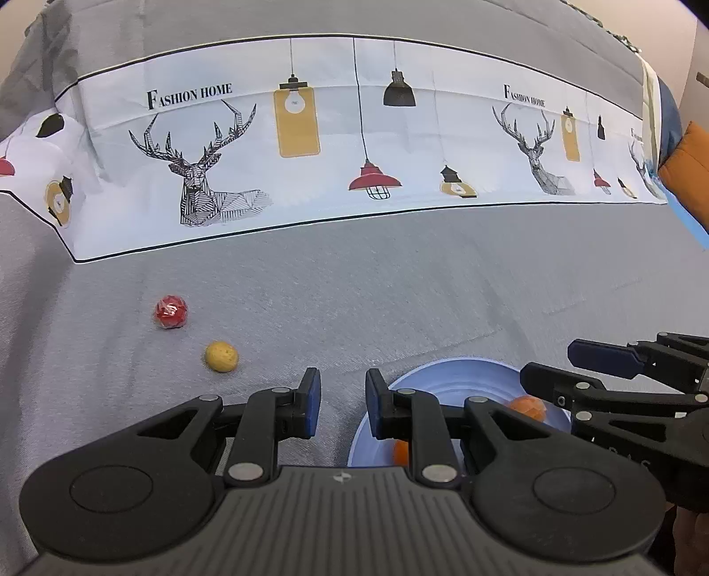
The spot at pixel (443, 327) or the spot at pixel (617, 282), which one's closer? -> the spot at pixel (443, 327)
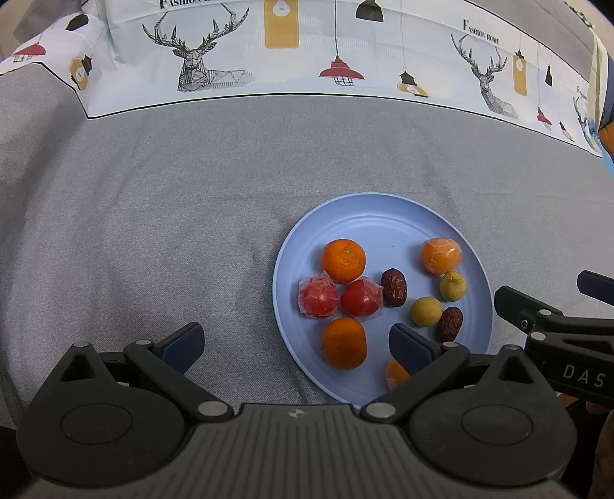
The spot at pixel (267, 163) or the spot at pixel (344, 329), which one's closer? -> the spot at pixel (344, 329)
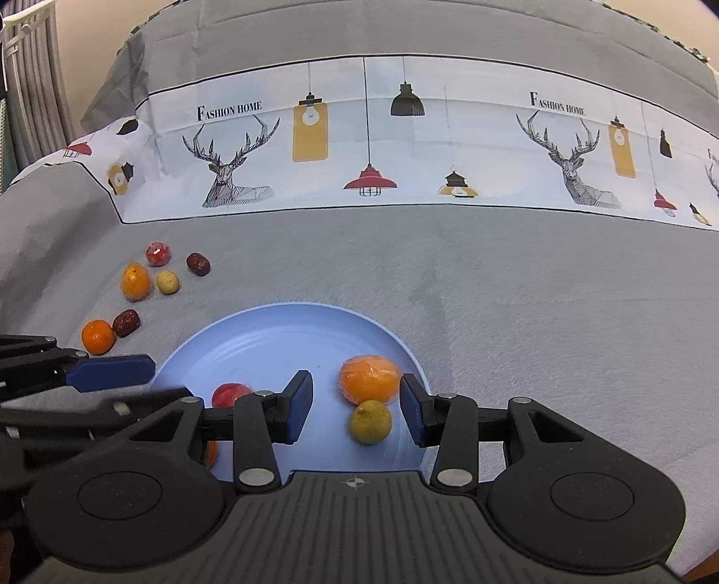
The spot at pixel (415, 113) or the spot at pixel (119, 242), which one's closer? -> the spot at pixel (119, 242)
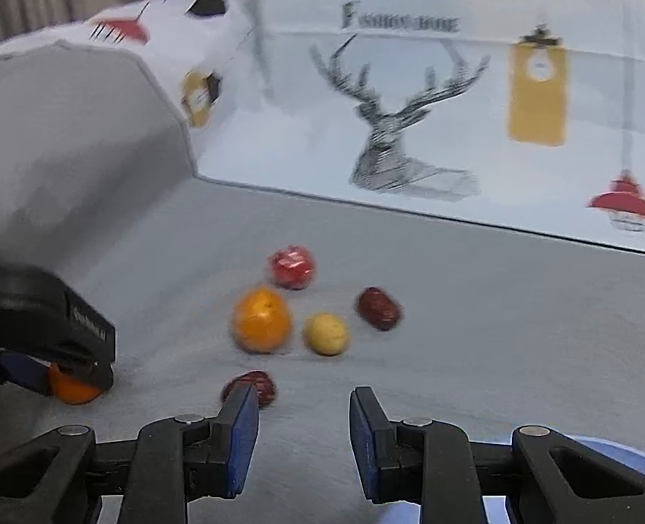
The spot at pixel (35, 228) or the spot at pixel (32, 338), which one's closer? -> the spot at pixel (32, 338)
